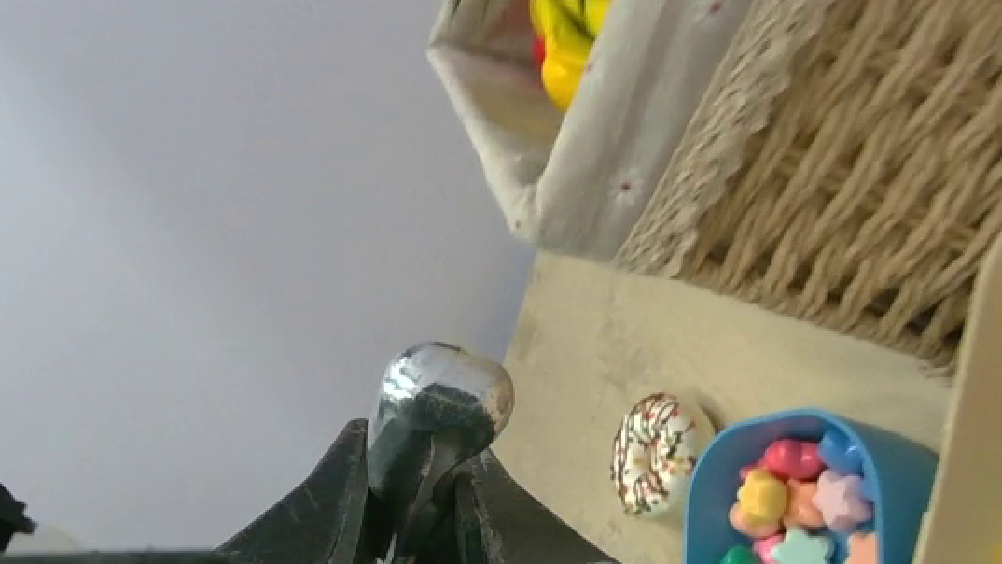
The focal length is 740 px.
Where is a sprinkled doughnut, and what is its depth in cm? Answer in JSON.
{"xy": [663, 434], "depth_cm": 37.7}
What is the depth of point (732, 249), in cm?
21.8
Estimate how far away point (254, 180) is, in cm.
65.4
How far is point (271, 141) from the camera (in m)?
0.65
